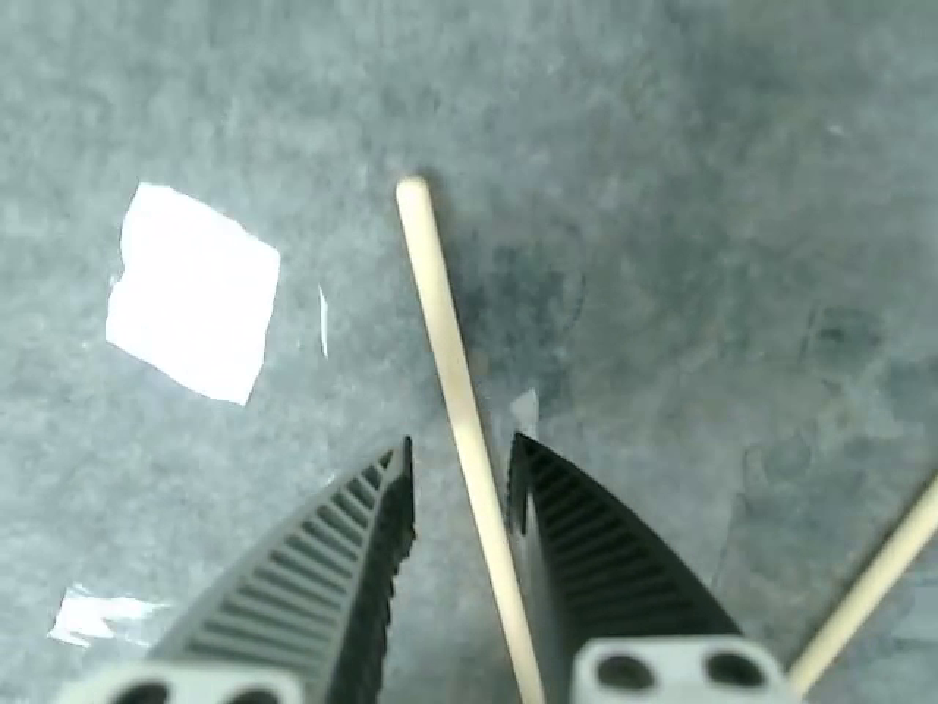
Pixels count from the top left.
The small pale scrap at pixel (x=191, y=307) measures 0.028 metres across.
